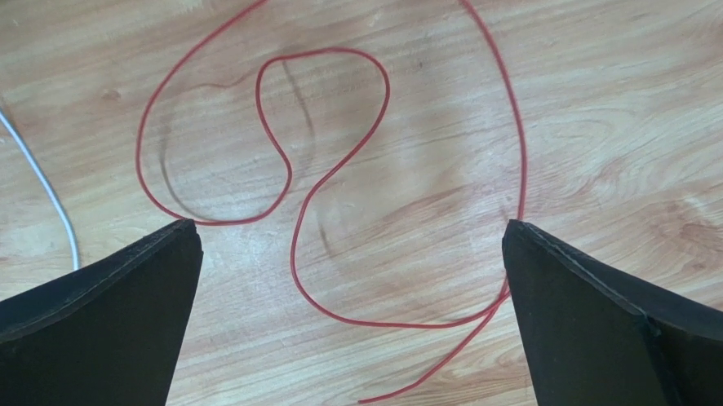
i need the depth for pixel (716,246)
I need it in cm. 25.6 cm from the camera.
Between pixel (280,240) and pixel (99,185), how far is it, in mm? Estimated: 97 mm.
